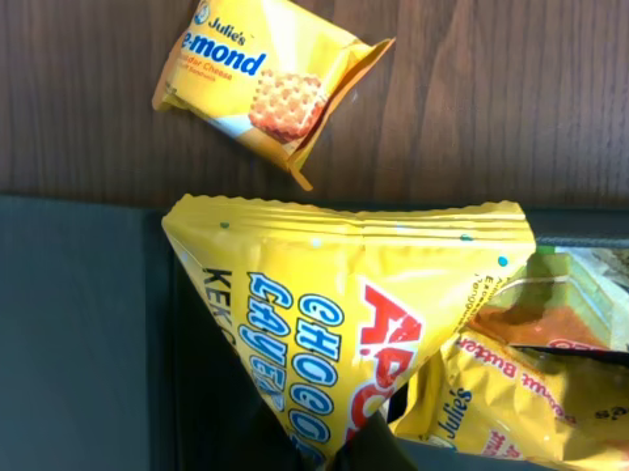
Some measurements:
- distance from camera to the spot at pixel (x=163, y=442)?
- Roughly 10.2 cm.
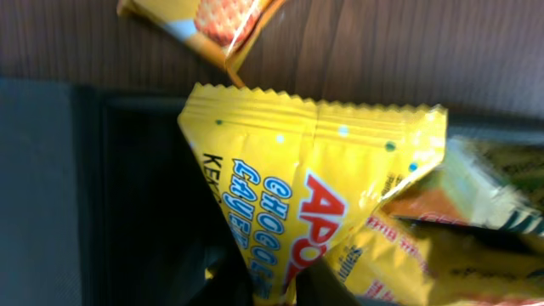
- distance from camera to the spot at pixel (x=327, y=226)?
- Roughly 6.3 cm.
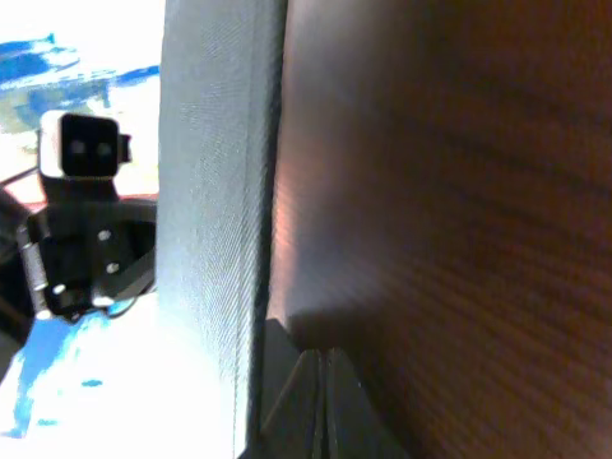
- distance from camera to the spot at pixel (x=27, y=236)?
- Roughly 24.9 cm.
